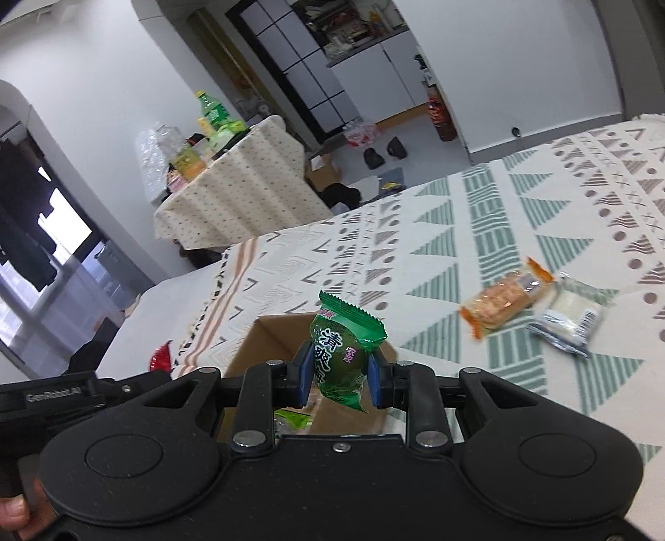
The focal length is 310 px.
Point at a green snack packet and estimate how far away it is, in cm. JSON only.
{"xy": [345, 333], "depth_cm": 13.0}
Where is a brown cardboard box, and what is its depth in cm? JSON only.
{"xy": [273, 337], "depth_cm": 36.0}
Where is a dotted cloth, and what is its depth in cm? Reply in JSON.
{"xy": [254, 190], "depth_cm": 87.8}
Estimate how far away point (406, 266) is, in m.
0.43
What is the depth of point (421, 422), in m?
0.06
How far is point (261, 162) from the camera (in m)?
0.88
